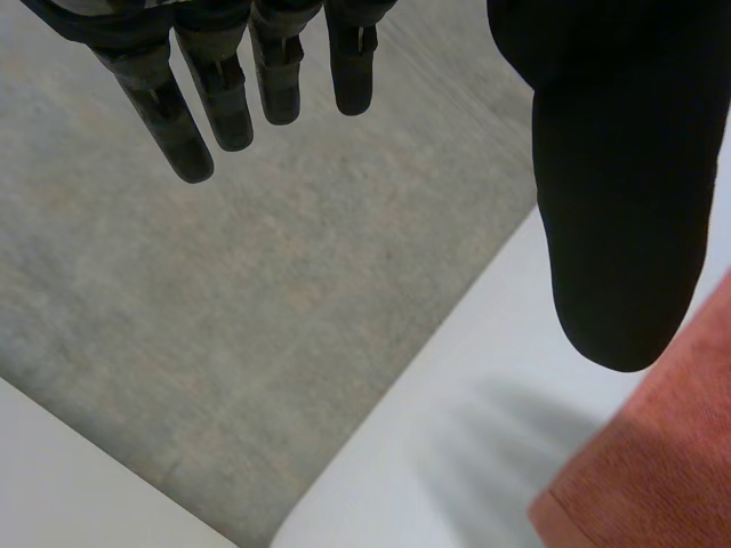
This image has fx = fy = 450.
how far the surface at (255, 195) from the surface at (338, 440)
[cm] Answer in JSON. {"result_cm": 29.6}
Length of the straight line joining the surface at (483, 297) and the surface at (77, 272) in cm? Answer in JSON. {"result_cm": 43.8}
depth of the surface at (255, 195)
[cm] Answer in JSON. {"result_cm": 50.1}
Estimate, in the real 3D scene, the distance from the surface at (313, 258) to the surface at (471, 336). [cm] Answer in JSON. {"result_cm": 19.5}
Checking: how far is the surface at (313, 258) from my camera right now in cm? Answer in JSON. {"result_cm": 51.3}
